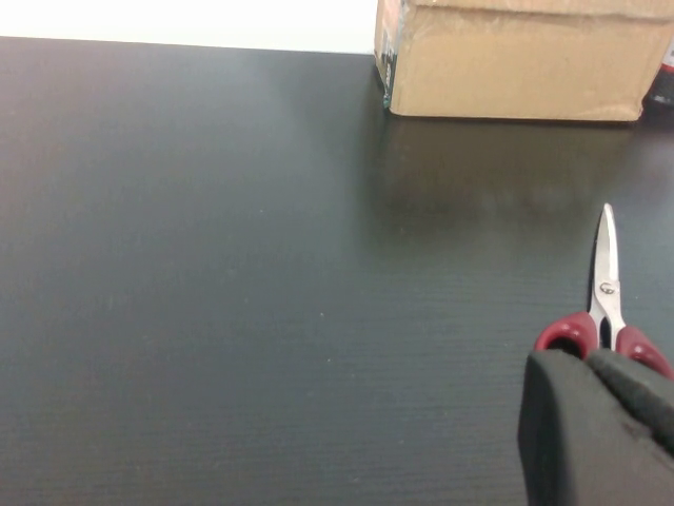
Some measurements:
Input: is point (275,465) behind point (507,346) depth-wise
Output: No
Input: which is deeper point (329,428) or point (665,422)
Output: Point (329,428)
Input: depth of point (491,171)
(Unit: mm)
Output: About 438 millimeters
Input: Can you tell how far point (39,326) is from the camera? (Unit: mm)
Output: About 312 millimeters
